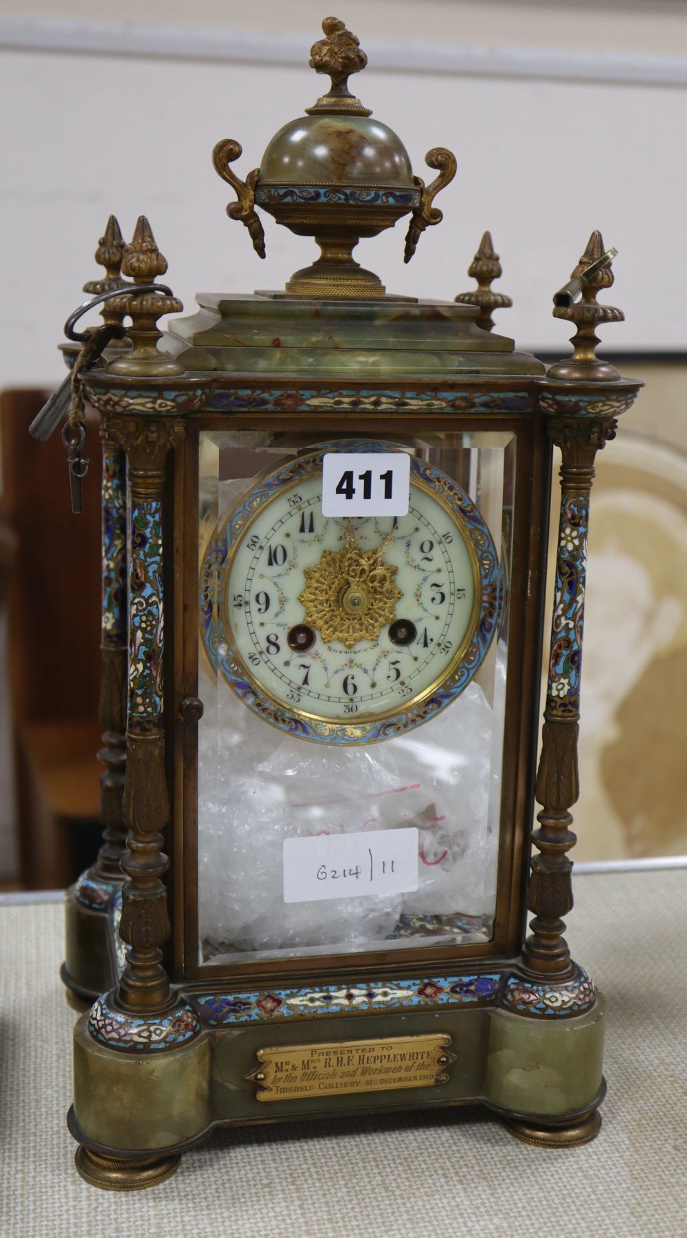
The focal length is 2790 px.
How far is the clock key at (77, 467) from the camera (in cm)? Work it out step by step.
Opposite edges: (68, 420), (79, 514)
True size ≈ 3.4 cm
Apparent size = √((79 − 68)² + (514 − 420)²) = 95 px
Distance from the camera = focal length × true size ÷ apparent size = 2790 × 3.4 ÷ 95 = 99.9 cm
